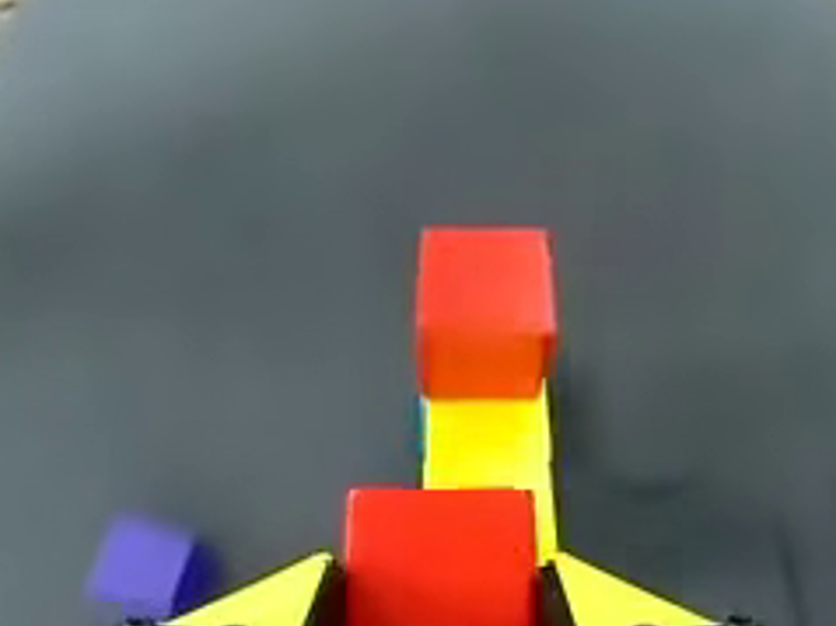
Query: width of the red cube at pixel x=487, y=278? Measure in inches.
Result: ~1.2 inches
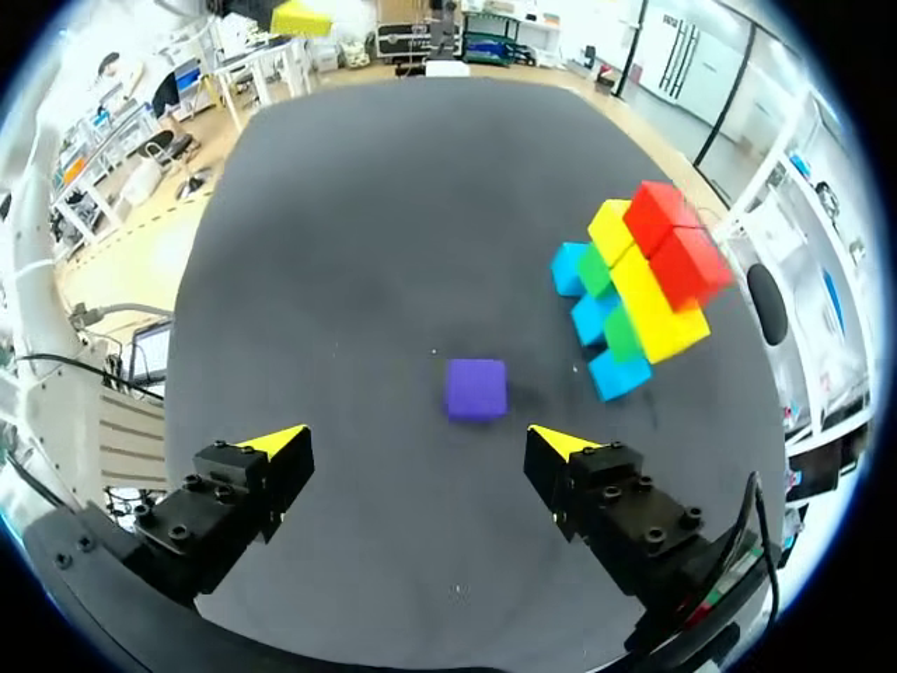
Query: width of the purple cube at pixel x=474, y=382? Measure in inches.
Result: ~1.3 inches
